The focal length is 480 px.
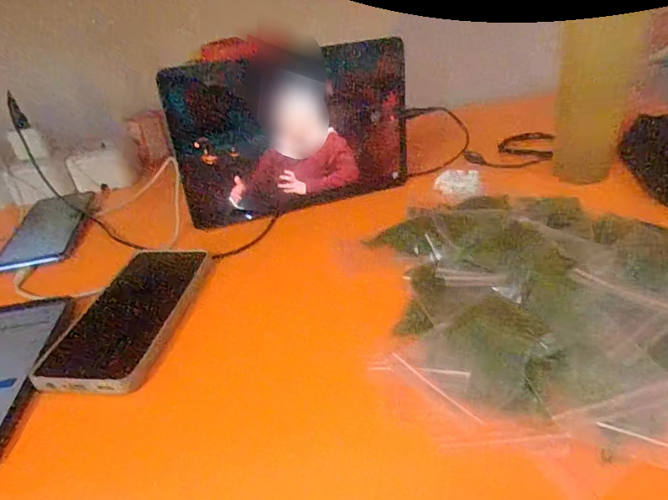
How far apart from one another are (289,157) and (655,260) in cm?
32.1

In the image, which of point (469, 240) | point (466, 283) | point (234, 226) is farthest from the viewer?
point (234, 226)

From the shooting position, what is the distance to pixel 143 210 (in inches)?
21.46

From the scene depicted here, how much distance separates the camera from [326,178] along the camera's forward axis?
1.649 feet

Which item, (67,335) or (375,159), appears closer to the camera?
(67,335)

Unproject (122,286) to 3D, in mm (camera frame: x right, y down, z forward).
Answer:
(-184, 32, 417)

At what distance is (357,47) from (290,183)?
0.476 feet

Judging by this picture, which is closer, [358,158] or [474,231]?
[474,231]

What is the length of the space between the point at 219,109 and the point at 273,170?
0.255 ft

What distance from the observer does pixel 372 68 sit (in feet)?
1.544

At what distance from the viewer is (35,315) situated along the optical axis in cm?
39.2

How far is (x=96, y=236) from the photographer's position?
1.626 ft

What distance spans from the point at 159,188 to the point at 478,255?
1.242 feet

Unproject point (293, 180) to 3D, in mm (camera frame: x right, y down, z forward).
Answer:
(-42, -71, 491)

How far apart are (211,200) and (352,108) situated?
167 mm

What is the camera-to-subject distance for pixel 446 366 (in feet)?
0.951

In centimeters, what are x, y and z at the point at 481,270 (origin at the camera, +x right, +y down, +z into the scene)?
(10.6, 1.5, 34.7)

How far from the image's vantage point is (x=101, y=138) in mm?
611

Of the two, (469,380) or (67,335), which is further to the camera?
(67,335)

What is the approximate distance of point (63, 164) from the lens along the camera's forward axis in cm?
58.4

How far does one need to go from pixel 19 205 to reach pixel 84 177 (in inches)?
3.08

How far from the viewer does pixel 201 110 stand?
433 mm

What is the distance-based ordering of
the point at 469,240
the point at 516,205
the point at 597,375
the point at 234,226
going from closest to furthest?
the point at 597,375 < the point at 469,240 < the point at 516,205 < the point at 234,226
